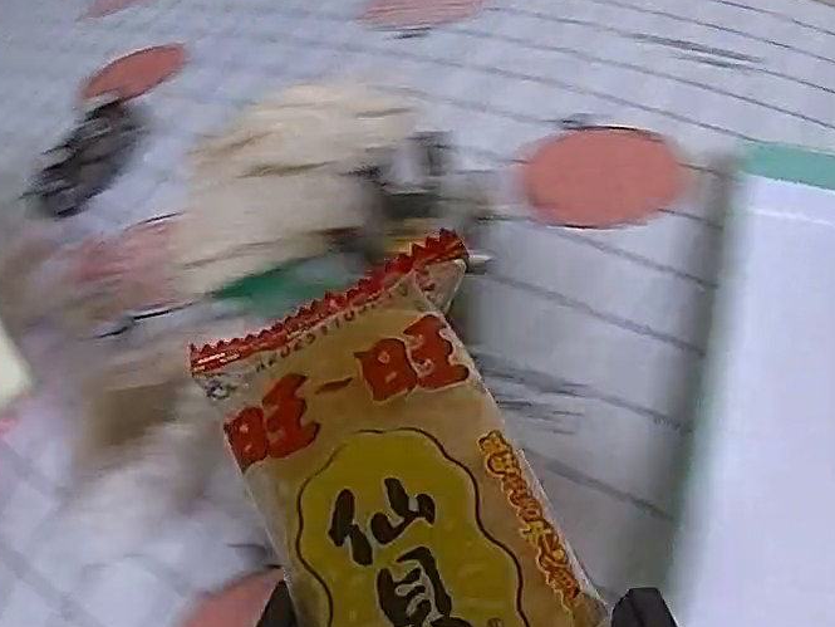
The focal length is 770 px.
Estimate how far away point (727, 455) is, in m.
0.219
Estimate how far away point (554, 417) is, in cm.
23.8
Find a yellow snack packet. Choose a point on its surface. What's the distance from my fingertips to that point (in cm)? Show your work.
Where the fingertips would meet: at (464, 611), depth ≈ 12.9 cm
Yellow snack packet: at (447, 611), depth ≈ 10.2 cm
Ahead = object depth - fingertip depth = 10.2 - 12.9 = -2.7 cm
Right of the fingertips ≈ -0.3 cm
Down from the fingertips ≈ -0.8 cm
Distance = sqrt(ahead^2 + right^2 + down^2) = sqrt((-2.7)^2 + (-0.3)^2 + (-0.8)^2) = 2.8 cm
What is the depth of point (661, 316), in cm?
25.3
